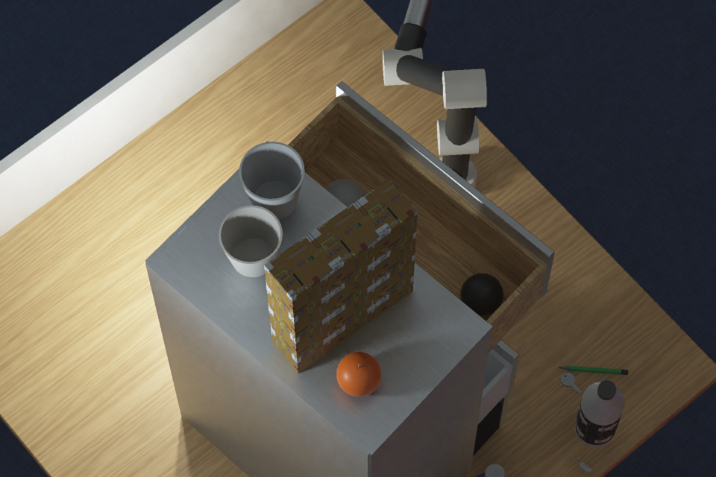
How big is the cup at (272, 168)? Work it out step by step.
Real size ≈ 9.7 cm
Edges: (261, 206), (280, 142)
Size in pixels = √((280 - 261)² + (206 - 142)²) = 67 px
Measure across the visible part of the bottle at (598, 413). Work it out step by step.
Real size ≈ 6.8 cm
Edges: (579, 407), (619, 420)
Size in pixels = √((619 - 579)² + (420 - 407)²) = 42 px
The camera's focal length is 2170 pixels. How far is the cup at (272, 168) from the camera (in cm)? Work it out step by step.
Depth = focal length · real size / size in pixels = 2170 · 9.7 / 67 = 314.2 cm
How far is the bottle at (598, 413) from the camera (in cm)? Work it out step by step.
Depth = focal length · real size / size in pixels = 2170 · 6.8 / 42 = 351.3 cm
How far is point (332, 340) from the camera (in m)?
2.996
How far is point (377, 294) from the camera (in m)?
2.968
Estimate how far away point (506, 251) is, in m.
3.174
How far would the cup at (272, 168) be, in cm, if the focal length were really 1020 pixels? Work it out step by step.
Depth = focal length · real size / size in pixels = 1020 · 9.7 / 67 = 147.7 cm
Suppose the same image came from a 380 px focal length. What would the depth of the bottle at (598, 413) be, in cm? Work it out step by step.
Depth = focal length · real size / size in pixels = 380 · 6.8 / 42 = 61.5 cm
